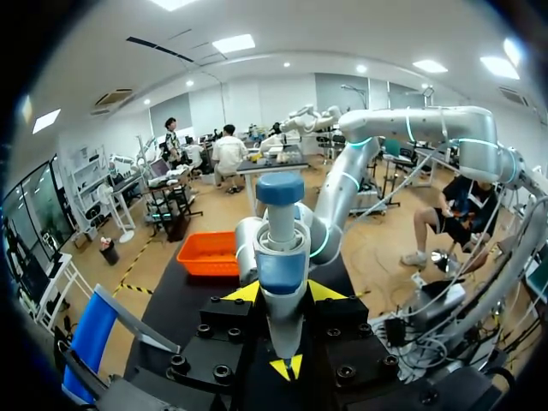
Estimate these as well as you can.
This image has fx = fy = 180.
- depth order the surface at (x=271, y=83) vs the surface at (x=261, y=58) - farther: the surface at (x=271, y=83)
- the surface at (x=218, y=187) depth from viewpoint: 3.40m
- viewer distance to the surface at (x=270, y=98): 4.24m
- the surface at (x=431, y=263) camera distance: 1.37m
